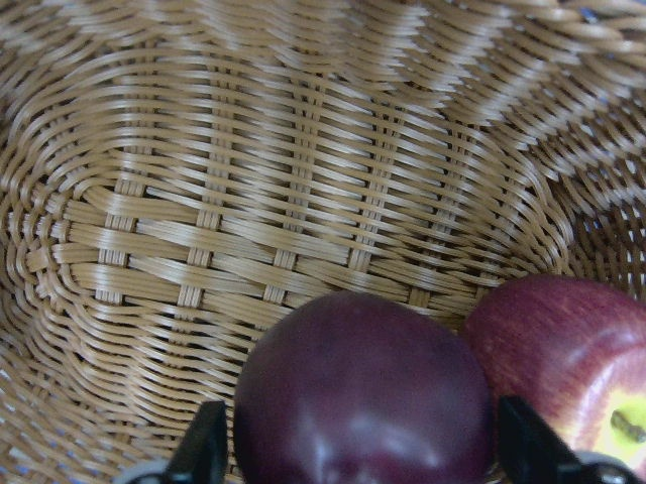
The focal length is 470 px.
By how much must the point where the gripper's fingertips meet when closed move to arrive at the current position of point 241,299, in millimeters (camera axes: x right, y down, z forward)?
(-47, -33, 40)

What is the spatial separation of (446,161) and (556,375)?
9.4 centimetres

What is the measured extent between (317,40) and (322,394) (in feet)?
0.411

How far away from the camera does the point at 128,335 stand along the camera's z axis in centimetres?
19.9

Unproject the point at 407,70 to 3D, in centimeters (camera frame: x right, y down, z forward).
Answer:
(3.1, -6.5, 17.8)

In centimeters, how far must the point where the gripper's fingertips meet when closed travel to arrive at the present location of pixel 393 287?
6.3

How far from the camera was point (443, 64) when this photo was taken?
170 mm

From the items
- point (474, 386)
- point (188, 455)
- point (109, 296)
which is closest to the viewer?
point (188, 455)

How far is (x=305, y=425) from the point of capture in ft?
0.395

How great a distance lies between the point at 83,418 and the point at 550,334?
18.9 centimetres

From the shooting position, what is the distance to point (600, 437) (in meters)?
0.153

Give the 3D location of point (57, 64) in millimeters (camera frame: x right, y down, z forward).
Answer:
(-101, -67, 176)

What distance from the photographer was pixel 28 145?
0.183 metres

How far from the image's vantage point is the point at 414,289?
20.8 centimetres

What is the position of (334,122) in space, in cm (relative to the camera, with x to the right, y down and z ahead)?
(0.4, -4.9, 19.2)

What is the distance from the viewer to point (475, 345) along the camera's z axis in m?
0.180

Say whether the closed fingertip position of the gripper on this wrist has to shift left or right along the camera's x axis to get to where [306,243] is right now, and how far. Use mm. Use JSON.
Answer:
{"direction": "left", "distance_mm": 20}

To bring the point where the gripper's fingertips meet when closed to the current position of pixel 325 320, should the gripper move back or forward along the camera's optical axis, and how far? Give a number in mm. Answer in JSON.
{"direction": "back", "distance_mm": 20}

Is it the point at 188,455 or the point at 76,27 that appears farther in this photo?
the point at 76,27

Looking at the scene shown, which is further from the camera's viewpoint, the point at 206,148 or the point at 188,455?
the point at 206,148

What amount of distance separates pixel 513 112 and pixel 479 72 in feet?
0.088

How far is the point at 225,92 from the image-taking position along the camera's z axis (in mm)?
184

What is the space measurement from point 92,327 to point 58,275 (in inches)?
1.00

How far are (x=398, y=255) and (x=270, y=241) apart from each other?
0.183ft

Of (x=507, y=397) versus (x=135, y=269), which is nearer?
(x=507, y=397)

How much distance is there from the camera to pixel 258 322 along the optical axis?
0.202m

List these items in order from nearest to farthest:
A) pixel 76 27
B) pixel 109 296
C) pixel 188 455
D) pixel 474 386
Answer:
1. pixel 188 455
2. pixel 474 386
3. pixel 76 27
4. pixel 109 296
